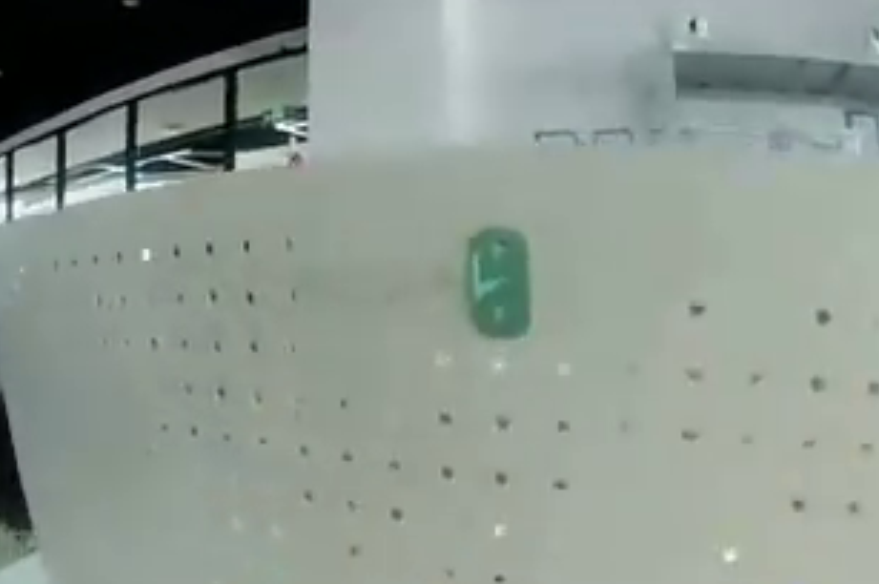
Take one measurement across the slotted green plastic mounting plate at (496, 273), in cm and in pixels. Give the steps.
Real span ~ 4.5 cm
Opposite edges: (498, 227), (498, 336)
Span in pixels = 336 - 227 = 109 px
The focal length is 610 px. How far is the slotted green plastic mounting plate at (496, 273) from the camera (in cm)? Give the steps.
Depth = focal length * real span / span in pixels = 610 * 4.5 / 109 = 25.2 cm
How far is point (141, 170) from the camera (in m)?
4.284
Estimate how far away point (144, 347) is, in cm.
33.3
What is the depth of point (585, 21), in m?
2.432
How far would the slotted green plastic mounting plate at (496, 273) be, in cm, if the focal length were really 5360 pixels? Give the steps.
Depth = focal length * real span / span in pixels = 5360 * 4.5 / 109 = 221.3 cm
